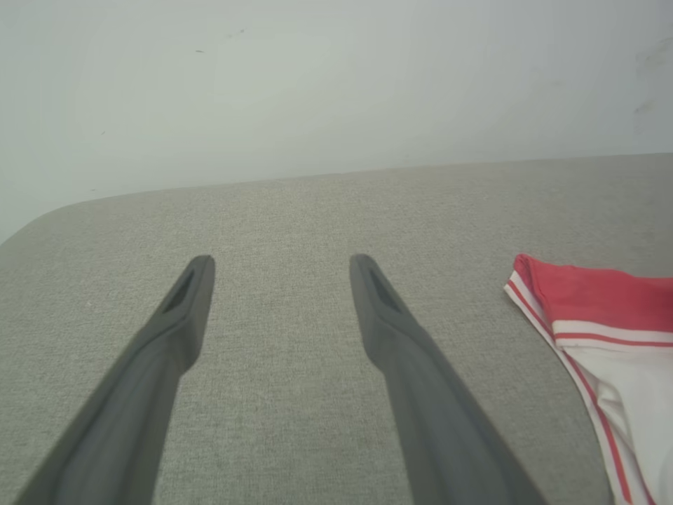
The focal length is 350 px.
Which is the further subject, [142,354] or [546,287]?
[546,287]

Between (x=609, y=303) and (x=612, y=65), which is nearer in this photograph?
(x=609, y=303)

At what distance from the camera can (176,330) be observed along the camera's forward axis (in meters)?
0.08

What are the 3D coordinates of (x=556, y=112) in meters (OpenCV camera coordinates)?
(0.433, -0.277, 0.707)

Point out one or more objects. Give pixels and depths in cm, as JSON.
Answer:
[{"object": "garment", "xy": [618, 301], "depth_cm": 25.5}]

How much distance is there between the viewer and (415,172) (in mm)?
489

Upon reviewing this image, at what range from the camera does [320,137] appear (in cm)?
65.9

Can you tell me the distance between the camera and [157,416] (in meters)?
0.07

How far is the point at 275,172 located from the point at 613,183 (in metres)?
0.52

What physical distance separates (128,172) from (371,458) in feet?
2.26

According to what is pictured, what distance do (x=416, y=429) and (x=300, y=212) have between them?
33.4 cm

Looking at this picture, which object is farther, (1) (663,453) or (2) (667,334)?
(2) (667,334)

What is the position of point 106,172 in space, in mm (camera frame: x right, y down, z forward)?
(-465, -162, 636)

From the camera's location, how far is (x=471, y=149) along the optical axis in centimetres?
72.6

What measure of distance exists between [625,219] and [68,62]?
31.99 inches

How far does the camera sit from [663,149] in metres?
0.79

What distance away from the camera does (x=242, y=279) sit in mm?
287

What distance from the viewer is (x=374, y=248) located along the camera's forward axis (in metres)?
0.32
